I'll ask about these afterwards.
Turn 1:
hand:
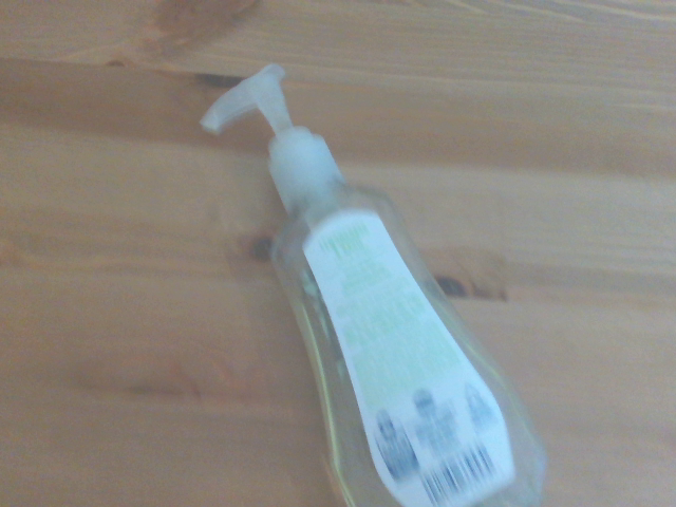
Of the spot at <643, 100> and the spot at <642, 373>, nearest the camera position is the spot at <642, 373>.
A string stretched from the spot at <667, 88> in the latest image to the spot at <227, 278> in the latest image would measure 22.7 cm.
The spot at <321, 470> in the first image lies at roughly 24.7 cm from the camera.
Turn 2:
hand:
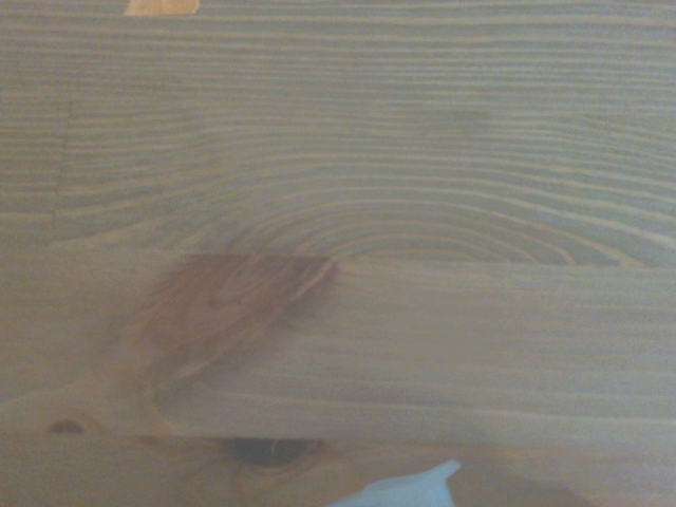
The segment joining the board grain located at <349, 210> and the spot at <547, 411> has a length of 7.3 cm.
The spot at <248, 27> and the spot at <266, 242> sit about 6.7 cm from each other.
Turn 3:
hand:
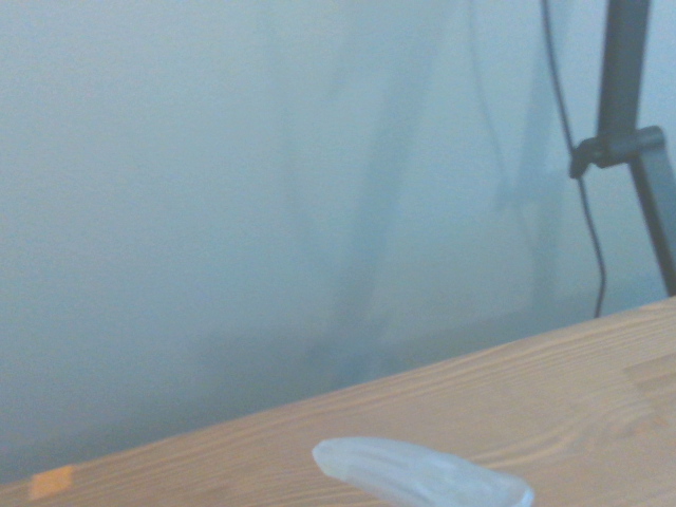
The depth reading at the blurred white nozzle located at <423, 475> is 34.8 cm.
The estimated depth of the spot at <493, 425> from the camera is 37.7 cm.
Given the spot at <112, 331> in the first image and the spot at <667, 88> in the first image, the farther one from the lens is the spot at <667, 88> in the first image.
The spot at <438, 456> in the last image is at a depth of 35.6 cm.
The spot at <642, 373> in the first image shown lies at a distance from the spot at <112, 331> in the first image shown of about 21.7 cm.
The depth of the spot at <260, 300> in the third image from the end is 26.5 cm.
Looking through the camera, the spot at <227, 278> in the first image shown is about 26.7 cm away.
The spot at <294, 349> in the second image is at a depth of 16.5 cm.
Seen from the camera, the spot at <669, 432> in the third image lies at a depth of 36.7 cm.
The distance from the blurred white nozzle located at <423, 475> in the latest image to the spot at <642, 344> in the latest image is 17.7 cm.
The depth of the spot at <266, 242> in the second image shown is 17.3 cm.
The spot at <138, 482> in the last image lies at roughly 35.8 cm from the camera.
